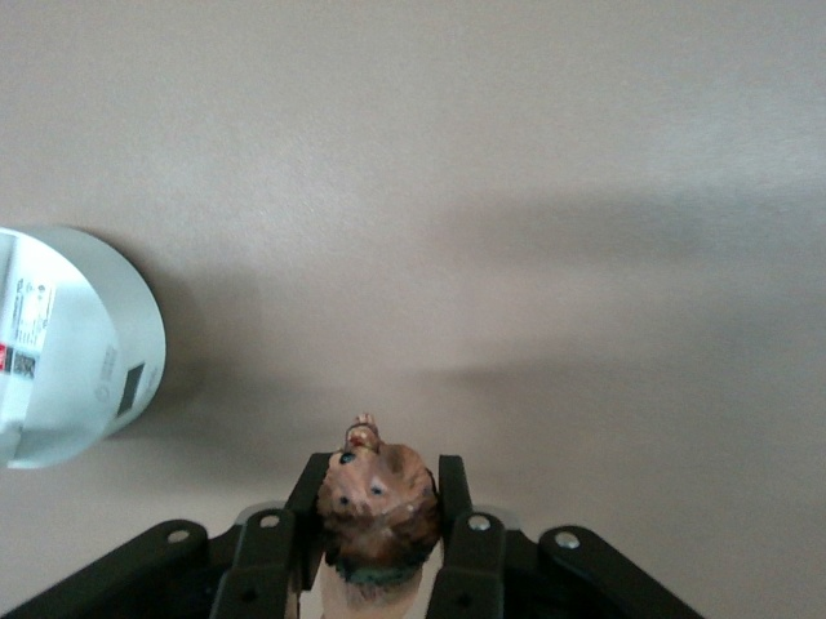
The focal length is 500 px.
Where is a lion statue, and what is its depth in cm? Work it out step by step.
Position in the image: (377, 507)
Opposite edges: (319, 516), (439, 516)
Size in pixels = 439 - 319 = 120 px
Physical size ≈ 3.0 cm
Depth = focal length × physical size / size in pixels = 500 × 3.0 / 120 = 12.5 cm
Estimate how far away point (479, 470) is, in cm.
26.4
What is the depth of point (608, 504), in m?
0.263
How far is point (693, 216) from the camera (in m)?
0.232
